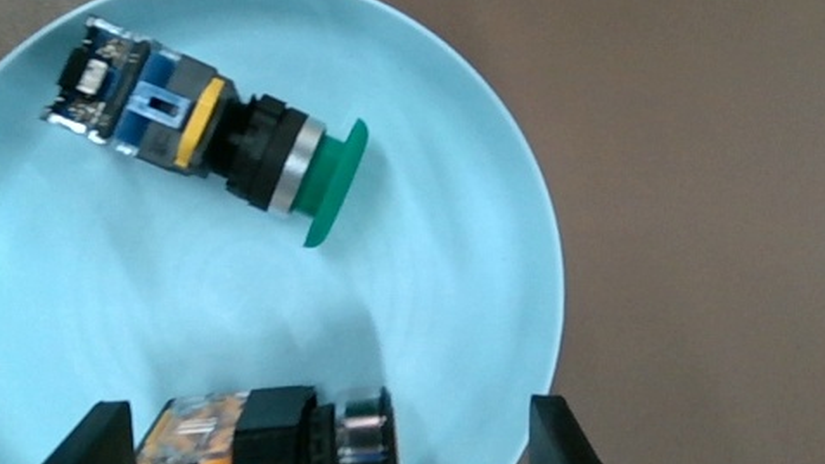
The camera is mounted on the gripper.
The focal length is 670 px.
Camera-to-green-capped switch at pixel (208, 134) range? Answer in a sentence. The green-capped switch at pixel (208, 134) lies at roughly 169 millimeters from the camera.
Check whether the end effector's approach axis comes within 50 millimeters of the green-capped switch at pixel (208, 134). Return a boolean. false
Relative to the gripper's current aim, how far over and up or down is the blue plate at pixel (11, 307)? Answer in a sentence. To line the gripper up with the blue plate at pixel (11, 307), it should move 97 millimeters to the left and 16 millimeters up.
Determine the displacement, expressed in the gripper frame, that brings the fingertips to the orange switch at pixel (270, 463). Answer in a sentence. The arm brings its fingertips to the orange switch at pixel (270, 463) by translating the gripper 17 millimeters to the left, 16 millimeters down and 6 millimeters forward.
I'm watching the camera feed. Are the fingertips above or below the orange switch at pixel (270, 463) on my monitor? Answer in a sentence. The fingertips appear above the orange switch at pixel (270, 463) in the photo.
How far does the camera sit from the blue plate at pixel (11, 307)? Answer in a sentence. Measured from the camera, the blue plate at pixel (11, 307) is 194 millimeters away.
